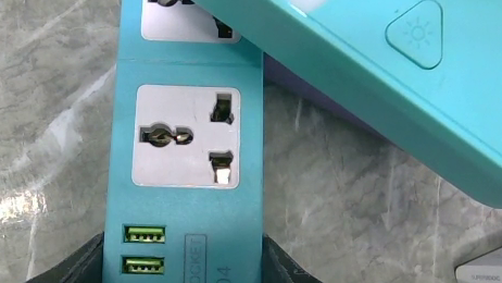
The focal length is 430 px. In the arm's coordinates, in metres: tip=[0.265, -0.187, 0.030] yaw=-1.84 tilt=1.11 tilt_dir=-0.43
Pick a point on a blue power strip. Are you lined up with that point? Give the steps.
Blue power strip: at (189, 182)
Going straight down, the gripper lands at: (185, 245)
Gap right in the image ~ -0.006 m
Gap up in the image ~ 0.017 m
Image right, in the arm's axes = (cos(yaw), sin(yaw)) = (cos(-1.84), sin(-1.84)) = (-0.266, -0.964)
Image up, in the arm's axes = (-sin(yaw), cos(yaw)) = (0.964, -0.266)
Move = gap right * image right + gap up * image up = -0.006 * (-0.266, -0.964) + 0.017 * (0.964, -0.266) = (0.018, 0.001) m
Goal = tip + move = (0.265, -0.187) + (0.018, 0.001) = (0.283, -0.186) m
Distance to move = sqrt(0.018**2 + 0.001**2) = 0.018 m
Lined up (within 0.02 m)? 0.018 < 0.02, so yes
